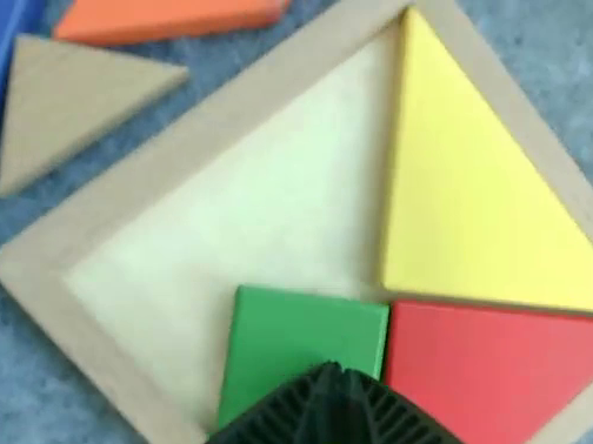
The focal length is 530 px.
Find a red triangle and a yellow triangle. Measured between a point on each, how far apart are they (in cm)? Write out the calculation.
Red triangle: at (501, 365), depth ≈ 12.9 cm
Yellow triangle: at (478, 224), depth ≈ 12.8 cm
Offset across the image ≈ 3.5 cm
Depth offset = 12.9 - 12.8 = 0.1 cm
Total distance = sqrt(offset across the image^2 + depth offset^2) = sqrt(3.5^2 + 0.1^2) = 3.5 cm
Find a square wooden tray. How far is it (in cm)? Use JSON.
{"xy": [66, 318], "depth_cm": 11.1}
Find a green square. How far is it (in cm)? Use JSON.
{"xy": [302, 341], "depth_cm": 12.0}
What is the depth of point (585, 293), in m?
0.134
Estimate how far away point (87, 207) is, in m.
0.112
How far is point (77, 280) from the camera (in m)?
0.114
